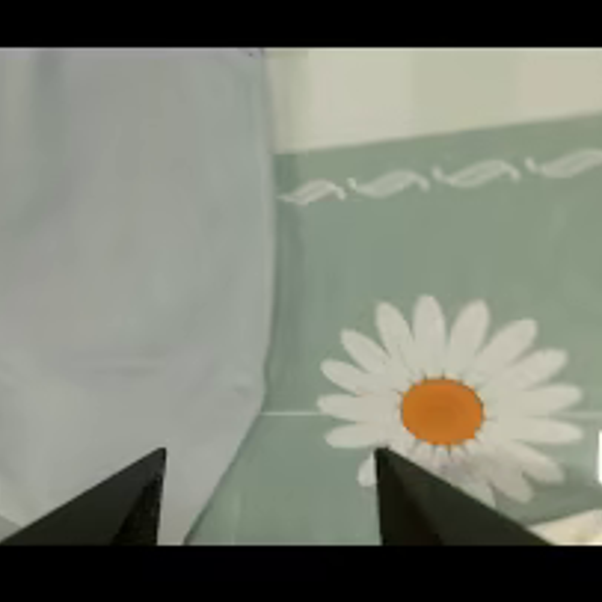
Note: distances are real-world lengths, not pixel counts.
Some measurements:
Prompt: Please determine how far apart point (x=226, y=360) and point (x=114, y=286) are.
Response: Roughly 7.6 cm in a straight line.

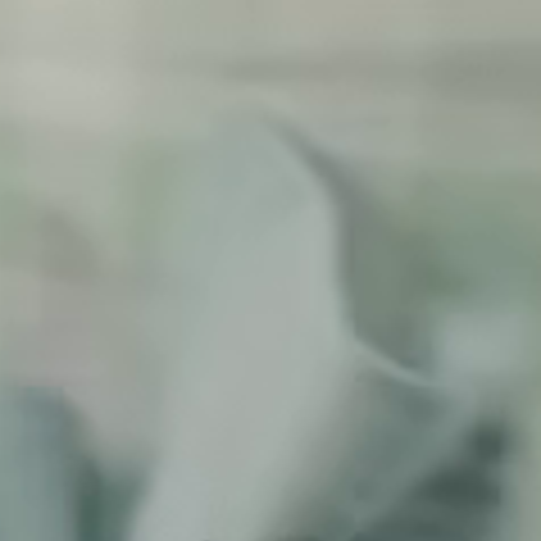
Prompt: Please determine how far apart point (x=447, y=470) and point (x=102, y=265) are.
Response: Roughly 11.8 cm in a straight line.

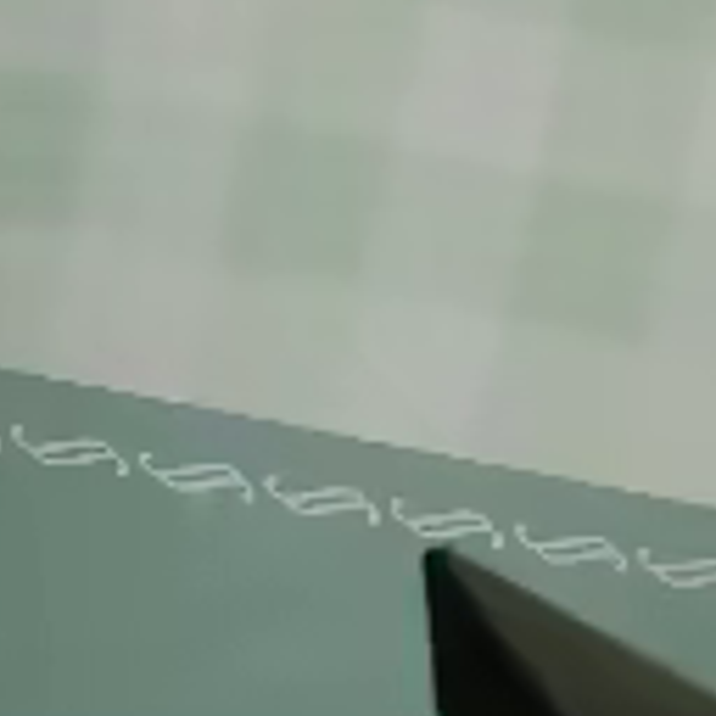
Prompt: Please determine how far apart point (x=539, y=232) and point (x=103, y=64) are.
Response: Roughly 13.3 cm in a straight line.

